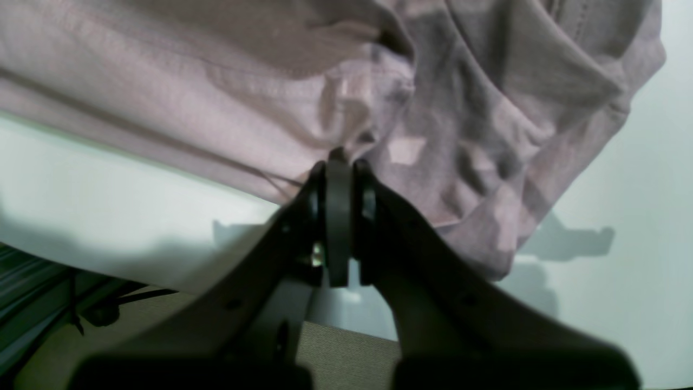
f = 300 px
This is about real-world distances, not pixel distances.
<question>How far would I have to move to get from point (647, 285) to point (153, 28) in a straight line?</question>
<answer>Approximately 254 millimeters</answer>
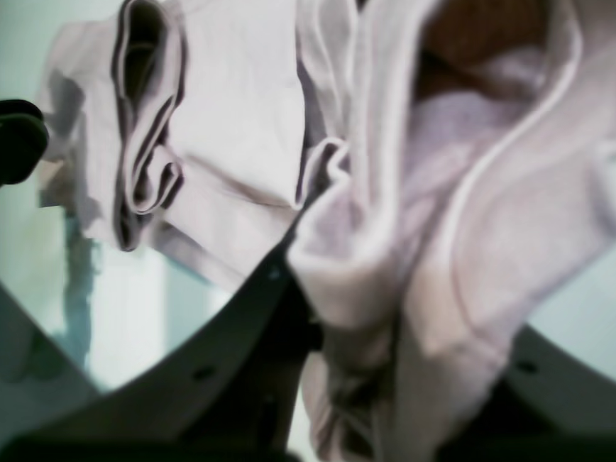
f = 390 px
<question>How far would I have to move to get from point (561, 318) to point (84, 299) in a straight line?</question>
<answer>Approximately 314 millimeters</answer>
